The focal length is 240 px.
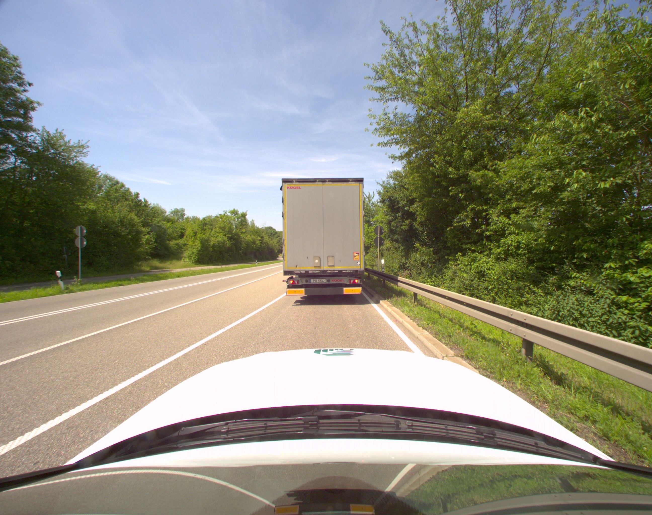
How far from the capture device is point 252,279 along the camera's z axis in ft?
55.4

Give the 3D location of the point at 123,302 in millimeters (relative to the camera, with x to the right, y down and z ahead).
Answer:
(-7366, 1623, 8683)

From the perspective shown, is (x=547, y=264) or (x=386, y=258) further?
(x=386, y=258)

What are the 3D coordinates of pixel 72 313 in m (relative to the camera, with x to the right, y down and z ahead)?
(-7.49, 1.64, 7.08)

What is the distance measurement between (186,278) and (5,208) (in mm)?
11083

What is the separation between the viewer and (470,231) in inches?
384

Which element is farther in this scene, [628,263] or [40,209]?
[40,209]

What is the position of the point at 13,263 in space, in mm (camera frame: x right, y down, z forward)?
(-20722, 508, 15927)

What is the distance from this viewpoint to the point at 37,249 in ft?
57.7

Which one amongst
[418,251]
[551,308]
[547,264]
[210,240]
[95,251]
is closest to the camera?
[551,308]

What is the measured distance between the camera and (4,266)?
50.0ft

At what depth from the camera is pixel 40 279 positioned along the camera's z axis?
54.8ft

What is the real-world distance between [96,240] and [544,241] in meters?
32.0

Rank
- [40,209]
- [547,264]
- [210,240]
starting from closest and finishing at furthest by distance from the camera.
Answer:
[547,264] → [40,209] → [210,240]

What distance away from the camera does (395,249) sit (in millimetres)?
19585

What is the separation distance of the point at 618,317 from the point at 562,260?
71.4 inches

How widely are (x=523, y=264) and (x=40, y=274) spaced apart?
2764 cm

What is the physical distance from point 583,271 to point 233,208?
68764mm

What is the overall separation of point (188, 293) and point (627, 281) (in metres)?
13.2

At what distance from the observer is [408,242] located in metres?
15.3

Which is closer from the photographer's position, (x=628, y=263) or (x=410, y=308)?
(x=628, y=263)

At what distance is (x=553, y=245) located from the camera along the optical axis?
5.85m

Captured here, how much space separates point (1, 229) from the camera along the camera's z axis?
616 inches
